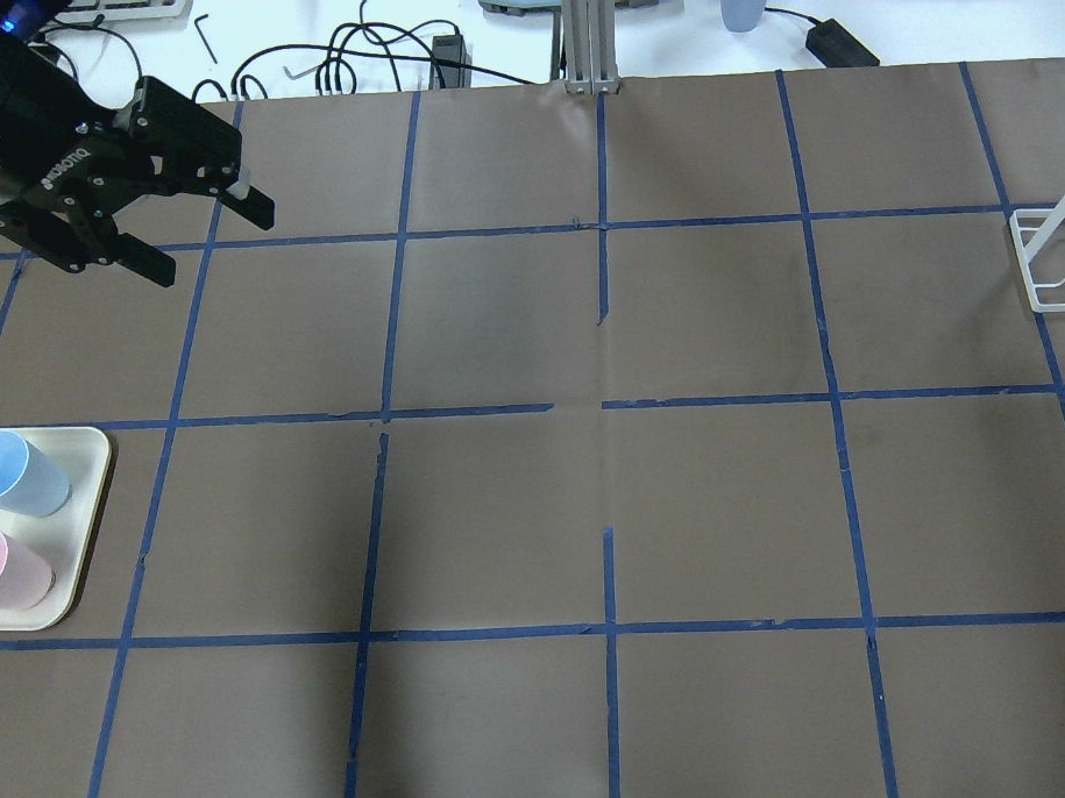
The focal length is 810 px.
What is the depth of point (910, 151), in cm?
99.7
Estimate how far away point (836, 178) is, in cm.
99.3
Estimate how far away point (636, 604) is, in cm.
79.4
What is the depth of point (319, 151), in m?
1.055
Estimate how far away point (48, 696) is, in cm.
78.6
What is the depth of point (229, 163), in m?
0.453
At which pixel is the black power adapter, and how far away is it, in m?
(828, 40), 1.163 m
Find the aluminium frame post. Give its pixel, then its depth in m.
(590, 26), 0.971 m
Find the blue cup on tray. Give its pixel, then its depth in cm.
(5, 469), 84.9 cm
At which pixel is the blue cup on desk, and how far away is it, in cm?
(738, 15), 117.9 cm
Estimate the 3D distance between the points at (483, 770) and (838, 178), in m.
0.776
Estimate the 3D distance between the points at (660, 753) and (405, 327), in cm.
53.4
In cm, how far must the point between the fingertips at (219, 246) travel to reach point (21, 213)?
10.6
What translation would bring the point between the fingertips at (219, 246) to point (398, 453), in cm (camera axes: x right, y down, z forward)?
3.5, 14.9, 34.7
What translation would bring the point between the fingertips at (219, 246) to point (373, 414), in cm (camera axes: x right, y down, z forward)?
0.1, 10.8, 37.1
